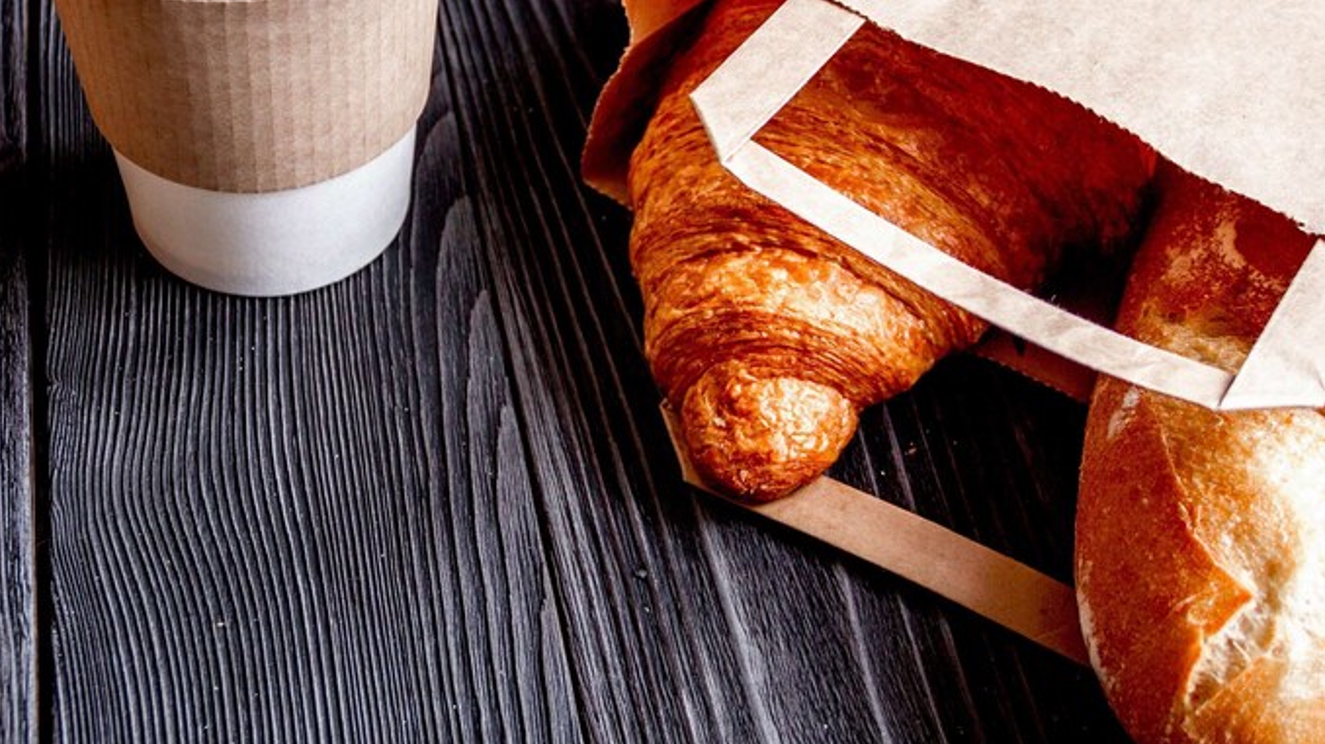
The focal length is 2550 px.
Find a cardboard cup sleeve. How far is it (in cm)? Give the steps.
Pixel: (255, 67)
Endpoints: (79, 71), (430, 59)
Size in the image = √((430 - 79)² + (71 - 59)²) = 351 px
Actual size ≈ 7.0 cm
Depth = focal length · actual size / size in the image = 2550 · 7.0 / 351 = 50.9 cm
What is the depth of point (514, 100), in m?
0.616
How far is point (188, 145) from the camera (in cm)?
51.8
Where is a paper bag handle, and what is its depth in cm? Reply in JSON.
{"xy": [1015, 311], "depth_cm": 47.8}
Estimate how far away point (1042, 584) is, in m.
0.529
